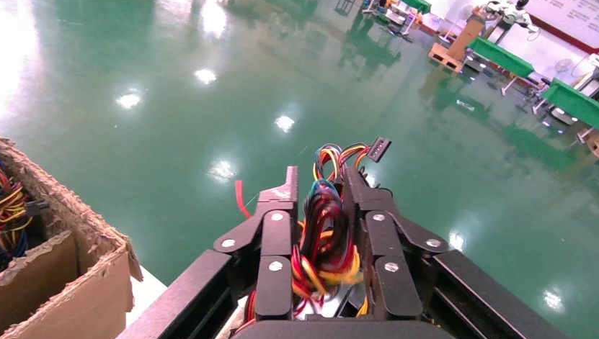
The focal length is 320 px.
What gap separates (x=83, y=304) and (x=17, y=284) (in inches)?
2.89

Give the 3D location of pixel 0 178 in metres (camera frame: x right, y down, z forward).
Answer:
(-0.292, 0.008, 0.306)

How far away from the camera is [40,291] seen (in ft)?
1.07

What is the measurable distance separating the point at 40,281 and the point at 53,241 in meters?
0.05

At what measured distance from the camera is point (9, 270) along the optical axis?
0.28m

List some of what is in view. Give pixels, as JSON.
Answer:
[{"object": "wires", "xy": [323, 227]}]

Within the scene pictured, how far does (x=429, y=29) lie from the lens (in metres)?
4.10

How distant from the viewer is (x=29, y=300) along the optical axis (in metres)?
0.32

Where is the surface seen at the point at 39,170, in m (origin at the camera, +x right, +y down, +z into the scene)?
(-0.280, 0.001, 0.337)

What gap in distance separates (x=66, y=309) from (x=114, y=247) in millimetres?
63

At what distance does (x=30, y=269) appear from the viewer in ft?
0.99

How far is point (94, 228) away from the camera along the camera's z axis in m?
0.32

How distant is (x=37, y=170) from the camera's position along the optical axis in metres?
0.34

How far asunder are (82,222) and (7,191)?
2.97 inches

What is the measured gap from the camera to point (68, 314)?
274 millimetres
